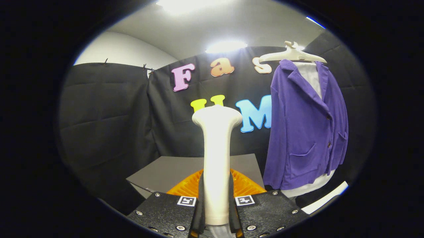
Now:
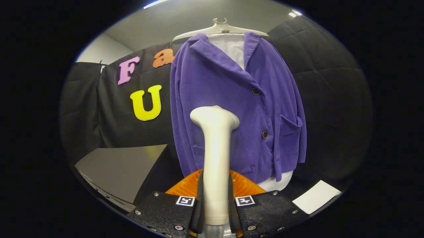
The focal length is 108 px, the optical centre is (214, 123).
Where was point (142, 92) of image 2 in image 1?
[204, 100]
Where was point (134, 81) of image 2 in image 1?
[193, 89]
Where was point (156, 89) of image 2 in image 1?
[219, 99]
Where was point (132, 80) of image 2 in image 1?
[190, 87]
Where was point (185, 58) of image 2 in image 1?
[286, 87]
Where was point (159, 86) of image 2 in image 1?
[223, 96]
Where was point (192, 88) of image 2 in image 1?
[296, 113]
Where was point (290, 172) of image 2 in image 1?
[334, 170]
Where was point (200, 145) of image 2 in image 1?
[297, 154]
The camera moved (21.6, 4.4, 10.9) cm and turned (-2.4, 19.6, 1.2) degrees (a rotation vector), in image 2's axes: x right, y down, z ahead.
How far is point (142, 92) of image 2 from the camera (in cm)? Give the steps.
Same point in image 1: (204, 100)
Lens distortion: too large to triangulate
Estimated depth ≈ 74.3 cm
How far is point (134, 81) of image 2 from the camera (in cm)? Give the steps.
Same point in image 1: (193, 89)
Lens distortion: too large to triangulate
Estimated depth ≈ 70.7 cm
